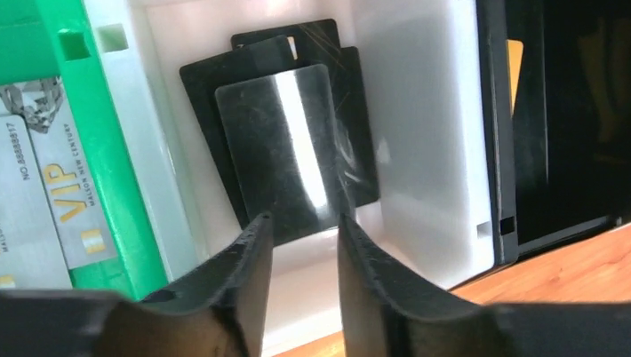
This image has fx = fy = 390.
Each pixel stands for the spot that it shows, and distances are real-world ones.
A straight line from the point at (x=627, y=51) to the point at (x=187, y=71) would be 8.5 in long.
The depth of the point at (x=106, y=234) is 7.0 in.
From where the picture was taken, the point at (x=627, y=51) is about 7.6 in away.
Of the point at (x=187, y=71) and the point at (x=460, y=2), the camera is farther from the point at (x=187, y=71).
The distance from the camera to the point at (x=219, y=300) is 2.8 in.
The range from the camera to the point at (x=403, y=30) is 6.1 in.
